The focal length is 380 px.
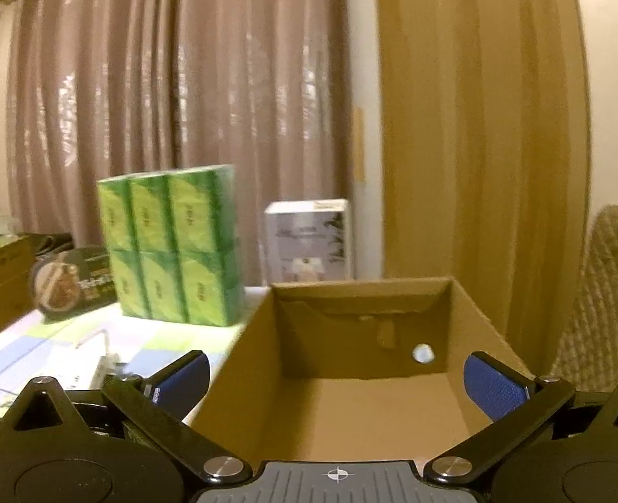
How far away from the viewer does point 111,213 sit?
24.99 inches

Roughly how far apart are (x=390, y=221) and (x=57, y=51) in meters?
1.876

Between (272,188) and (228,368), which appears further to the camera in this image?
(272,188)

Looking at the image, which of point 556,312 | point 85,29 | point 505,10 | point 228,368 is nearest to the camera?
point 228,368

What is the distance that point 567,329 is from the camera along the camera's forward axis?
708mm

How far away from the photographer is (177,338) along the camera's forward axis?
596 millimetres

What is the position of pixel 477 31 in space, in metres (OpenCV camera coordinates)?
(0.340, -0.462, 0.660)

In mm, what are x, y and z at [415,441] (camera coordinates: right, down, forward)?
(102, 187, 339)

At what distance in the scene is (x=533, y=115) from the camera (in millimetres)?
697

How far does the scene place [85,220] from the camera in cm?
165.8

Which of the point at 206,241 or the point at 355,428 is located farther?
the point at 206,241

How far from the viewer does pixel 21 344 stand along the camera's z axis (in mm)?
550

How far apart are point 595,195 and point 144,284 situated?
96.5 centimetres

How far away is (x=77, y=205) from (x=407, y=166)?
5.199ft

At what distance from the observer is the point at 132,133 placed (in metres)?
1.523

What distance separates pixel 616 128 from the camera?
0.596m

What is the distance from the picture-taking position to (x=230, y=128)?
1556 millimetres

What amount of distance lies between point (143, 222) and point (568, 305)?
0.953 metres

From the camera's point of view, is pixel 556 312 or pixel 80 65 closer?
pixel 556 312

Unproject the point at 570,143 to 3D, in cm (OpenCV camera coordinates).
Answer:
(58.0, -24.8, 70.5)

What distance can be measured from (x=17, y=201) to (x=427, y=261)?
2.045 metres

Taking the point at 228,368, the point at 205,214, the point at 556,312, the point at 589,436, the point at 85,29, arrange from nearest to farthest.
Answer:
the point at 589,436
the point at 228,368
the point at 205,214
the point at 556,312
the point at 85,29

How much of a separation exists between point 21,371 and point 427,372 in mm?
606
